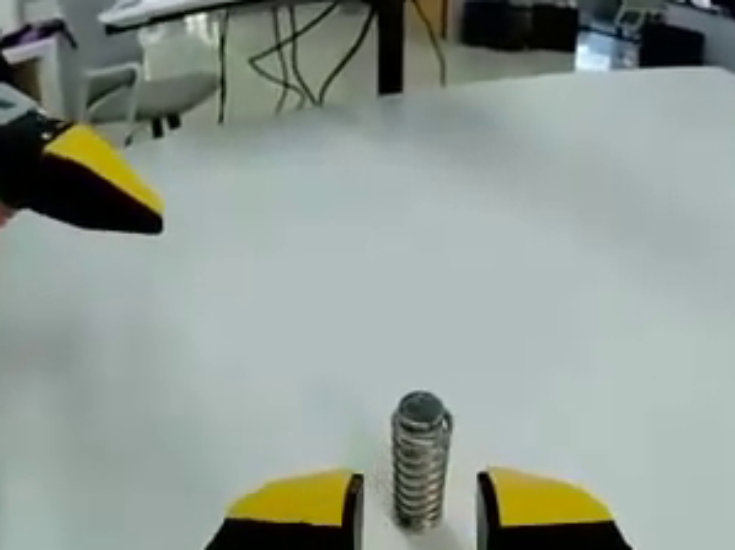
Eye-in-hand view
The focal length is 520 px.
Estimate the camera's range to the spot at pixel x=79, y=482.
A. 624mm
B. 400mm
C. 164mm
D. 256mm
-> C. 164mm
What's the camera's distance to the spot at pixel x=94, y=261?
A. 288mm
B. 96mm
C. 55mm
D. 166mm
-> A. 288mm
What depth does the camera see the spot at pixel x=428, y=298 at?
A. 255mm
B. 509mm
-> A. 255mm
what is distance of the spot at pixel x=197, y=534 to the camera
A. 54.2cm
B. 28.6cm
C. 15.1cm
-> C. 15.1cm
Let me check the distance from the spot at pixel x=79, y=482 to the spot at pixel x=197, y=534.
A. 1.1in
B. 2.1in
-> B. 2.1in
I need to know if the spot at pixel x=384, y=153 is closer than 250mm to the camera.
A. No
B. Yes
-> A. No
